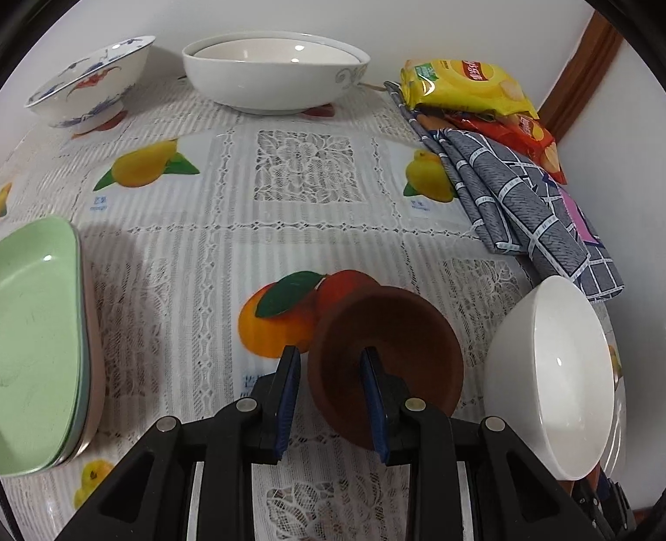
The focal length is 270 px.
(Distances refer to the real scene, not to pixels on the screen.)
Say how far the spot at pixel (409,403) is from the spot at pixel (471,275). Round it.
Approximately 13 cm.
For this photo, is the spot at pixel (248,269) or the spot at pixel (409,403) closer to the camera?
The spot at pixel (409,403).
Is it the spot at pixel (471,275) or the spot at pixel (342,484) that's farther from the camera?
The spot at pixel (471,275).
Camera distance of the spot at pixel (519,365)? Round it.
Approximately 9 cm.
